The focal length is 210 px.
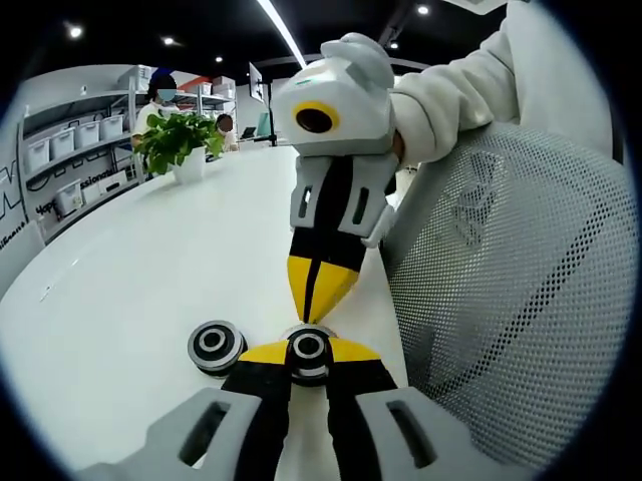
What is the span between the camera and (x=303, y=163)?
16.8 cm

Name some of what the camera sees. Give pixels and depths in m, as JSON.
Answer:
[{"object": "wheel", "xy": [309, 351], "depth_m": 0.123}]

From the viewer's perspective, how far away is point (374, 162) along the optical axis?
13.9 centimetres

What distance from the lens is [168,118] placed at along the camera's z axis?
0.54 meters

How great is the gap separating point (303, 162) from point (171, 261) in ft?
0.73

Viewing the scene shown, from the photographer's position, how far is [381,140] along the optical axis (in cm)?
12.1

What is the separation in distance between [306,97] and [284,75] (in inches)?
231.62

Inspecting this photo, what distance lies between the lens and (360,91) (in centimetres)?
9.6

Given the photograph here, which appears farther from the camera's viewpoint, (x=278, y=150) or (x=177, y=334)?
(x=278, y=150)

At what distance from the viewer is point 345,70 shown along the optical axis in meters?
0.09

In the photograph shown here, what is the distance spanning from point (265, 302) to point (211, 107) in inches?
171.84

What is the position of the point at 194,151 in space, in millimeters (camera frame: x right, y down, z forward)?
(-446, -338, 620)

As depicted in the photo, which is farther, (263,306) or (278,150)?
(278,150)

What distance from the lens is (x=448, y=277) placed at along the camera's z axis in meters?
0.17

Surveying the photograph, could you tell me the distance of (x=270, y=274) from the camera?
0.719ft

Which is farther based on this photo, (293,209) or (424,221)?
(424,221)

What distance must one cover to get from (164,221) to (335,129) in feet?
1.39

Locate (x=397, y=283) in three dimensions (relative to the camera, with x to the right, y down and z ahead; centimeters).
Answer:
(9.4, 4.4, 23.6)
